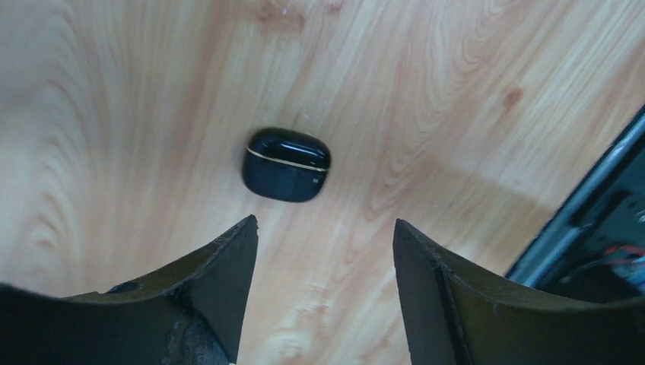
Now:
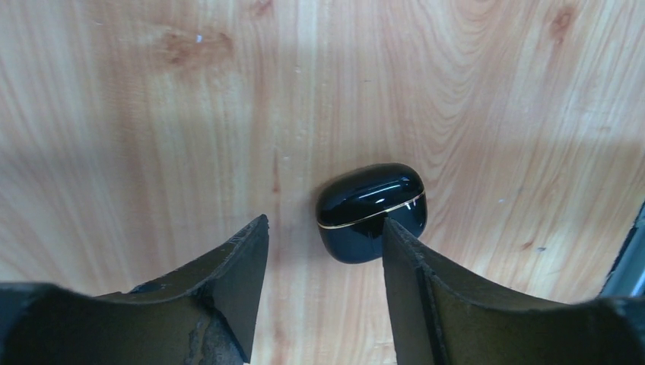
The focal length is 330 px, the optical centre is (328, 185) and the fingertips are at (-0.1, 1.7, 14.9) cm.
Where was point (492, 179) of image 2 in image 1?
[435, 187]
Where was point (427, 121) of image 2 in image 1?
[407, 129]
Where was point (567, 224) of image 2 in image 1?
[474, 242]
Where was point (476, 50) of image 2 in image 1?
[455, 94]
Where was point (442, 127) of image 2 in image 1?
[415, 137]
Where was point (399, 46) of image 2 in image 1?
[407, 71]
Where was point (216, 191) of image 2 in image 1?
[248, 120]
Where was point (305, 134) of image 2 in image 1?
[325, 104]
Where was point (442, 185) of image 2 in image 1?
[400, 179]
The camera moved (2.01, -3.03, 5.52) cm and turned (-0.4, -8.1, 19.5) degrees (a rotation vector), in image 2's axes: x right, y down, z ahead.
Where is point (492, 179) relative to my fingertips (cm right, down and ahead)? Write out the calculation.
Match in image 1: (435, 187)
Lens distortion: small
Without the rotation = (435, 187) rotated by (0.4, 8.1, -19.5) degrees = (482, 139)
Parallax in y = 139 − 179 = -40 px
Pixels from centre = 139 − 185 = -46 px
Depth = (focal length × move down − pixels from centre × move ahead) ÷ parallax = (330 × (-3.03) − (-46) × 5.52) ÷ (-40) = (-999.9 − (-253.92)) ÷ (-40) = -745.98 ÷ (-40) = 18.6 cm
Right of the camera = (x − centre x) × depth ÷ focal length = (492 − 328) × 18.6 ÷ 330 = 9.2 cm
Down from the camera = (y − centre y) × depth ÷ focal length = (179 − 185) × 18.6 ÷ 330 = -0.3 cm
Offset = (right, down, depth) − fingertips = (9.2, -0.3, 18.6) − (-0.1, 1.7, 14.9) = (9.3, -2.0, 3.7) cm
If I closed now, would that point be between the fingertips? no
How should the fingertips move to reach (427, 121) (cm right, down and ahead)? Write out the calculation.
Match in image 1: (407, 129)
Lens distortion: small
Without the rotation = (407, 129) rotated by (0.4, 8.1, -19.5) degrees = (432, 92)
Parallax in y = 92 − 121 = -29 px
Pixels from centre = 92 − 185 = -93 px
Depth = (focal length × move down − pixels from centre × move ahead) ÷ parallax = (330 × (-3.03) − (-93) × 5.52) ÷ (-29) = (-999.9 − (-513.36)) ÷ (-29) = -486.54 ÷ (-29) = 16.8 cm
Right of the camera = (x − centre x) × depth ÷ focal length = (427 − 328) × 16.8 ÷ 330 = 5.0 cm
Down from the camera = (y − centre y) × depth ÷ focal length = (121 − 185) × 16.8 ÷ 330 = -3.3 cm
Offset = (right, down, depth) − fingertips = (5.0, -3.3, 16.8) − (-0.1, 1.7, 14.9) = (5.1, -5.0, 1.9) cm
If I closed now, would that point be between the fingertips? no
